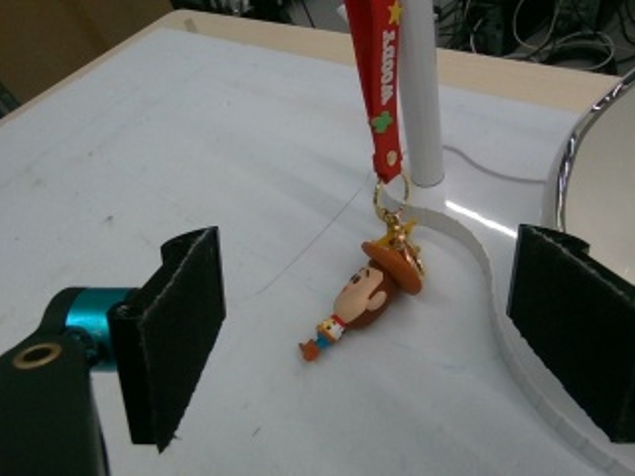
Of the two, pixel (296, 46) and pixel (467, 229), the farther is pixel (296, 46).
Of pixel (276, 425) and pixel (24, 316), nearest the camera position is pixel (276, 425).
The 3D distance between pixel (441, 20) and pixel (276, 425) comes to 170.3 cm.
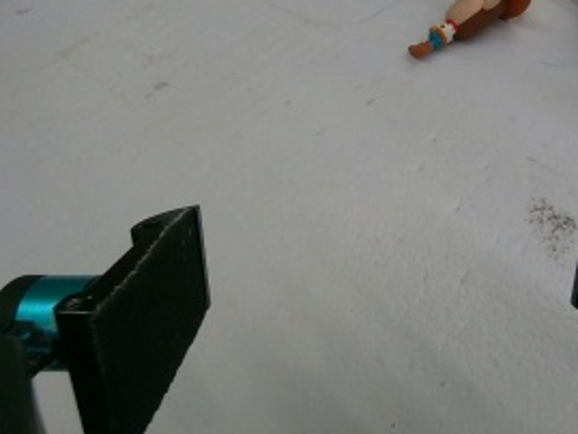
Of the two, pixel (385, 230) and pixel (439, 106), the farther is pixel (439, 106).
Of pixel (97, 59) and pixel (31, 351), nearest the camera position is pixel (31, 351).
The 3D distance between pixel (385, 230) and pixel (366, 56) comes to 12.3 cm.
